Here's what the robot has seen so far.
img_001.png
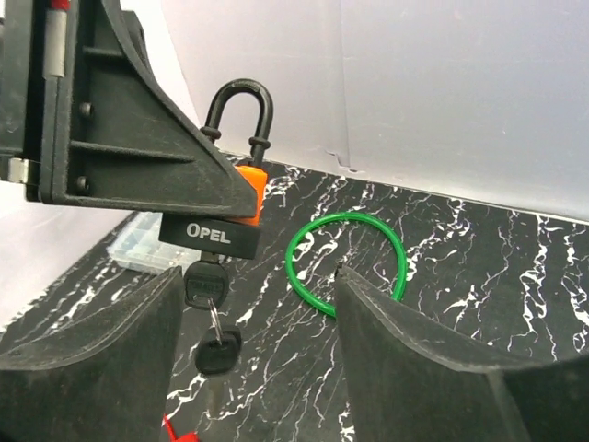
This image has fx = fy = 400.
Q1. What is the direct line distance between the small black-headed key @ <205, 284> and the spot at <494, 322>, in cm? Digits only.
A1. 46.3

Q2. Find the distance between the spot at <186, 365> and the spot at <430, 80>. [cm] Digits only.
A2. 55.0

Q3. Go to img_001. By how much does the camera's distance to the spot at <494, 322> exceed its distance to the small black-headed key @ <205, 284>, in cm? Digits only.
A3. 34.0

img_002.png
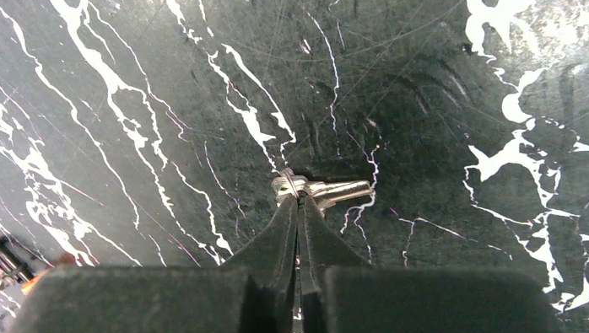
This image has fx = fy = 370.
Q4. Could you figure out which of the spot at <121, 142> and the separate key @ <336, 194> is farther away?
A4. spot at <121, 142>

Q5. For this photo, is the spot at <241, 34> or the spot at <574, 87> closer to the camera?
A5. spot at <574, 87>

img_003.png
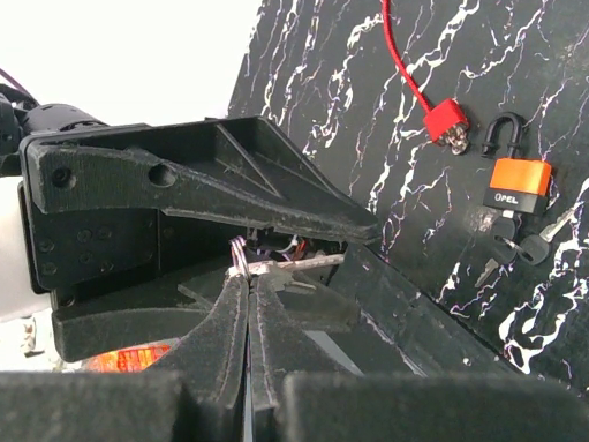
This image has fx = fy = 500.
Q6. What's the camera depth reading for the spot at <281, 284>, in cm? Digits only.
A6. 20.5

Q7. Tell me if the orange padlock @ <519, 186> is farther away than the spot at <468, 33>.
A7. No.

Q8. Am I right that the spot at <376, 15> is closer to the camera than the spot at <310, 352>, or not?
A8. No.

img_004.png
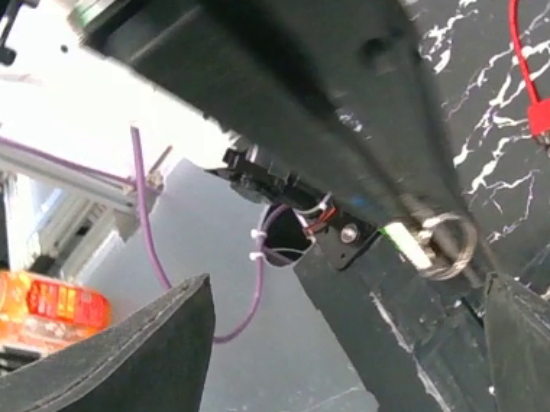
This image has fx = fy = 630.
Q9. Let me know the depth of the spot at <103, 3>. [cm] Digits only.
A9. 14.1

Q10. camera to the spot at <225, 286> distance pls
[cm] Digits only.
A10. 74.6

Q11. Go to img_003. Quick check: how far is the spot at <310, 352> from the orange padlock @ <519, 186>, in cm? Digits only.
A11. 37.4

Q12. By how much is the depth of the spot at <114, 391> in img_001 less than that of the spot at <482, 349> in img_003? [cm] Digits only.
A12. 37.6

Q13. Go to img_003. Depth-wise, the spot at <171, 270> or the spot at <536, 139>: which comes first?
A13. spot at <171, 270>

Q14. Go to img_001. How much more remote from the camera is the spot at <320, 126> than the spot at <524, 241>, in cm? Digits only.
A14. 16.5

